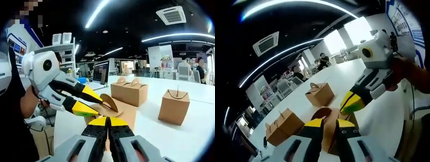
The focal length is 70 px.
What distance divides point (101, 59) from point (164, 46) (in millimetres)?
4477

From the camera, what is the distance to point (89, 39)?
350.9cm

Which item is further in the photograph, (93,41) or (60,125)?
(93,41)

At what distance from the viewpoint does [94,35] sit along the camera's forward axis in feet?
10.073

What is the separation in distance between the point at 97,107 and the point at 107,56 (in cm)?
558.7

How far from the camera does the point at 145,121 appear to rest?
0.642 feet

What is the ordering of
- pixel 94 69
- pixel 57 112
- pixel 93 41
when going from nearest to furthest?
1. pixel 57 112
2. pixel 94 69
3. pixel 93 41

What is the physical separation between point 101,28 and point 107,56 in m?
2.877

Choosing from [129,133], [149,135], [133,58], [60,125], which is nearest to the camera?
[129,133]

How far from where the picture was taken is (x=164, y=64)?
285.9 centimetres

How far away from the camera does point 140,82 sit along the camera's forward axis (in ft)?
2.577

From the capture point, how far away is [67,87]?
15.2 centimetres

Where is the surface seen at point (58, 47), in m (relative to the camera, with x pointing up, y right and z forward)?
(1.052, -1.545, 1.793)

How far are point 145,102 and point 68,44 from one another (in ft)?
7.507

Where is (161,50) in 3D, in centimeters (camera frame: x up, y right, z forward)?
(168.1, 292.0, 298.2)

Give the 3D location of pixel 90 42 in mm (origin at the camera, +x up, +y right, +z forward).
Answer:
(2246, -1007, 3801)

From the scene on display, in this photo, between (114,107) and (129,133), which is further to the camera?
(114,107)

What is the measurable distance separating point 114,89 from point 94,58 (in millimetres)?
5589

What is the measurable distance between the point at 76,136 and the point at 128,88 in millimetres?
301

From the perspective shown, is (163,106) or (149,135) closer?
(149,135)

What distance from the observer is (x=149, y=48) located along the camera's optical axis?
431.1 centimetres

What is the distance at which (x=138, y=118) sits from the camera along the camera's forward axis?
215 millimetres

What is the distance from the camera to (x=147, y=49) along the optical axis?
181.83 inches
